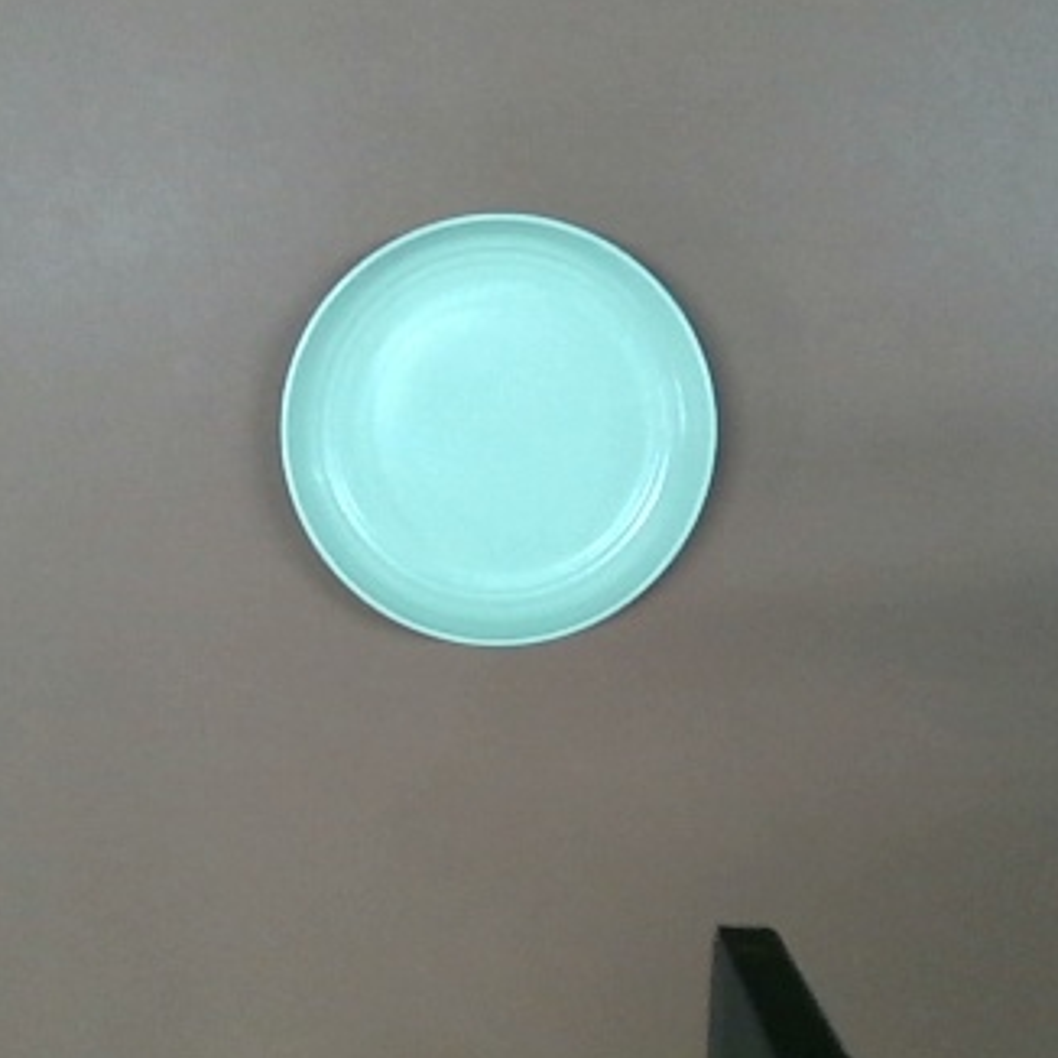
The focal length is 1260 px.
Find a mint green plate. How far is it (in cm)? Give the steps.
Position in the image: (494, 400)
Edge pixels: (283, 430), (715, 430)
Apparent size = 715 − 283 = 432 px
Real size ≈ 19.9 cm
Depth = focal length × real size ÷ apparent size = 1260 × 19.9 ÷ 432 = 58.0 cm
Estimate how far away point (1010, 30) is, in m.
0.562
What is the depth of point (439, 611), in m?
0.604
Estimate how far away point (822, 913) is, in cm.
63.6
